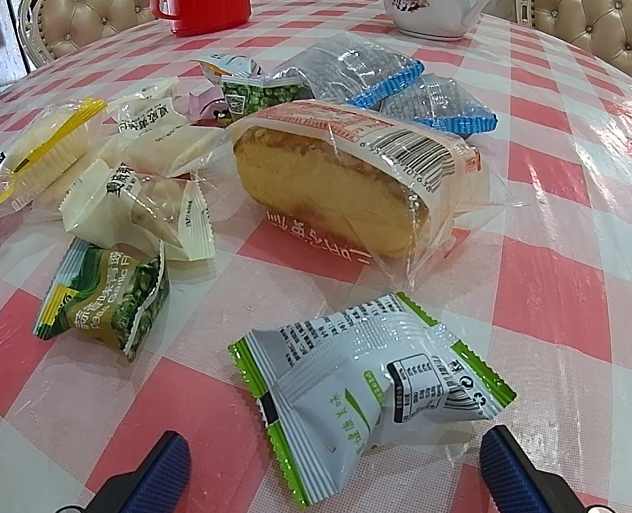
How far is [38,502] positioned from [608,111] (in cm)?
53.7

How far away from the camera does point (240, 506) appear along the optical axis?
99 millimetres

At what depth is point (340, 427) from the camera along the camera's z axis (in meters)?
0.10

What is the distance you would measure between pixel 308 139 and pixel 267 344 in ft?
0.27

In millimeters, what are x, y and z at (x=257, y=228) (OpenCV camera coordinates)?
(-28, -14, 188)

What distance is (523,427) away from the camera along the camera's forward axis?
111mm

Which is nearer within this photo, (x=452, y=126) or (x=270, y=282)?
(x=270, y=282)

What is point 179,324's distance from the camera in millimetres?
150

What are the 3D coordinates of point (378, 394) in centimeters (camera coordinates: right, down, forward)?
(1.6, 3.4, 9.6)

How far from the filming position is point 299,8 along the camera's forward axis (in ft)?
2.23

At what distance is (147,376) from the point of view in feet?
0.44

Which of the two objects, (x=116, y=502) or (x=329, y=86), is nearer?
(x=116, y=502)

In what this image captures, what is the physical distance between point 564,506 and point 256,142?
0.17 metres

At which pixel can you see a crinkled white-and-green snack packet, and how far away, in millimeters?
(371, 394), 96 millimeters

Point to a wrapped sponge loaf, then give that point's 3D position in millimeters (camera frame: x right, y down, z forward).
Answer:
(348,182), at (12, -28, 151)

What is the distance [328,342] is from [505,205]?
14.2cm

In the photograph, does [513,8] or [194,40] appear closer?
[194,40]

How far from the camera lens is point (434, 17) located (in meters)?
0.44

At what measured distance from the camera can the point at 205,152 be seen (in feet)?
0.73

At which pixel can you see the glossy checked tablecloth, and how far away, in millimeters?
[628,300], 148 millimeters
